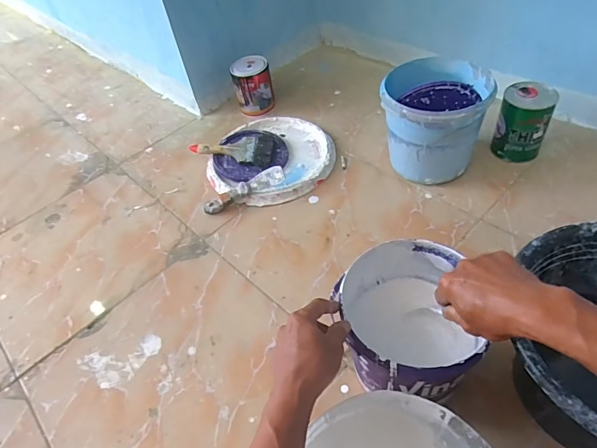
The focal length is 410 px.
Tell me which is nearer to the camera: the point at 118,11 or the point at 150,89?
the point at 118,11

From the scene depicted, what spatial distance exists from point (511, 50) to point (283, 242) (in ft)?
2.420

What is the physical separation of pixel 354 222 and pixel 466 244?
219 mm

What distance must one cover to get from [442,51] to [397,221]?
0.559 meters

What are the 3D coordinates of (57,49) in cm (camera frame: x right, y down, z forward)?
(-97.5, -70.6, 165.9)

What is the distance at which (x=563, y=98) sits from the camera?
989mm

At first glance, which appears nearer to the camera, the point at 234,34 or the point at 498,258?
the point at 498,258

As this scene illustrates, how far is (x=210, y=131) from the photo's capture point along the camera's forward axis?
112.2cm

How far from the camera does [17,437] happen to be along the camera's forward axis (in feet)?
2.096

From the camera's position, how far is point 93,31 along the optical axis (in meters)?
1.454

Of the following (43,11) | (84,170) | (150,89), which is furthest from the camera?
(43,11)

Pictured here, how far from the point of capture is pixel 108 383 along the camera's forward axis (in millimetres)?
681

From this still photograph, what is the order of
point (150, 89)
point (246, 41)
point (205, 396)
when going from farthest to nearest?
1. point (150, 89)
2. point (246, 41)
3. point (205, 396)

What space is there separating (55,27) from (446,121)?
1.766 m

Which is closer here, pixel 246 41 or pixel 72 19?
pixel 246 41

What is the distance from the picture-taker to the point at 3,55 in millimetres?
1680

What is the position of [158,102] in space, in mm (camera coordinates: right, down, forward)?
(-439, -383, 1285)

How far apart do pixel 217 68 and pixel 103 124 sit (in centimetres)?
38.3

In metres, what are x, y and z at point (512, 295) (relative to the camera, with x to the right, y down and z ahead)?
(0.193, 0.065, 0.370)

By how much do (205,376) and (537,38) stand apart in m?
1.030

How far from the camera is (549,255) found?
0.552m

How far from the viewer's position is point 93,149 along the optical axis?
3.740 ft

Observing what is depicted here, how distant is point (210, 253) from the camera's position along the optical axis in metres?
0.842
